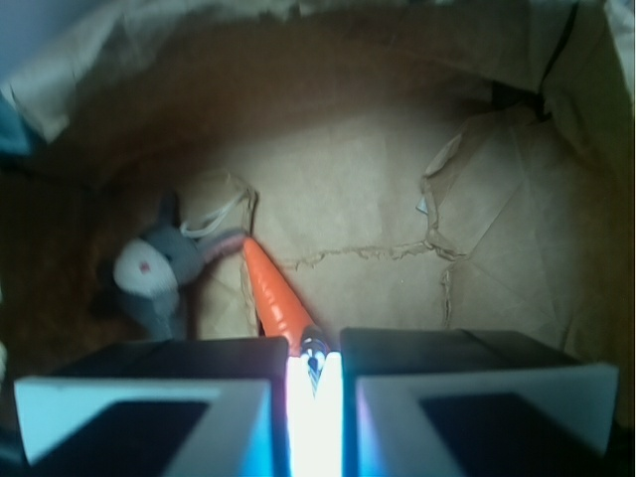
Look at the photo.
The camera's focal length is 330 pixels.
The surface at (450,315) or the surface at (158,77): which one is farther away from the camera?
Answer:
the surface at (450,315)
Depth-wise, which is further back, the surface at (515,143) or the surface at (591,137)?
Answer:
the surface at (515,143)
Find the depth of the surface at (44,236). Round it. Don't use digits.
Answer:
fifteen centimetres
